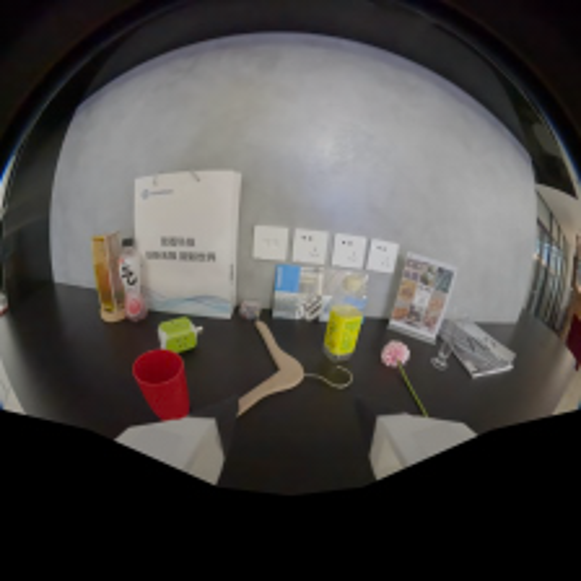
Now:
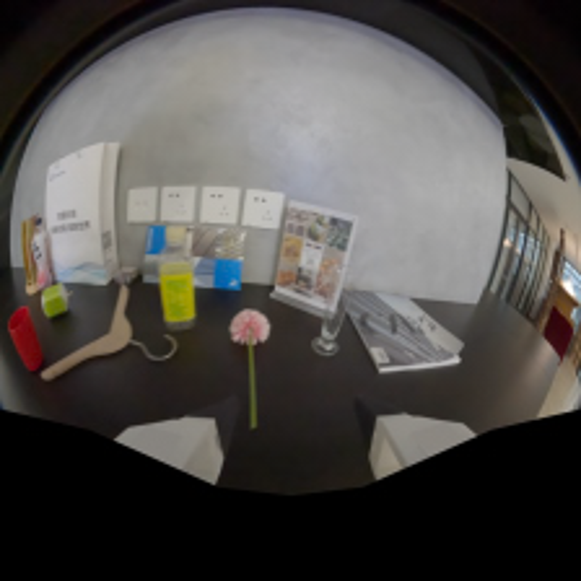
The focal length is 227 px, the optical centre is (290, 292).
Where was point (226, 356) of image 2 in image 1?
[387, 377]
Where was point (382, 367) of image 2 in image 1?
[474, 373]
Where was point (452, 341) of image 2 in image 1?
[507, 353]
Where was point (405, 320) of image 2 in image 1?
[477, 340]
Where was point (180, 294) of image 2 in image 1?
[352, 332]
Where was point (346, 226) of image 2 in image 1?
[448, 275]
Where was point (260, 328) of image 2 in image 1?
[404, 354]
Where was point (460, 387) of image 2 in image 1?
[514, 384]
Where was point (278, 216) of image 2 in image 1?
[394, 263]
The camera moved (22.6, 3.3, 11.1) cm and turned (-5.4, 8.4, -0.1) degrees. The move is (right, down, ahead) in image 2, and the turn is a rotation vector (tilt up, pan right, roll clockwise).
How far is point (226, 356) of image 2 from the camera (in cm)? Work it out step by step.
Match in image 1: (387, 377)
Lens distortion: too large to triangulate
Estimated depth ≈ 32.3 cm
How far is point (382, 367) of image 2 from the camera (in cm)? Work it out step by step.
Match in image 1: (474, 373)
Lens distortion: too large to triangulate
Estimated depth ≈ 34.1 cm
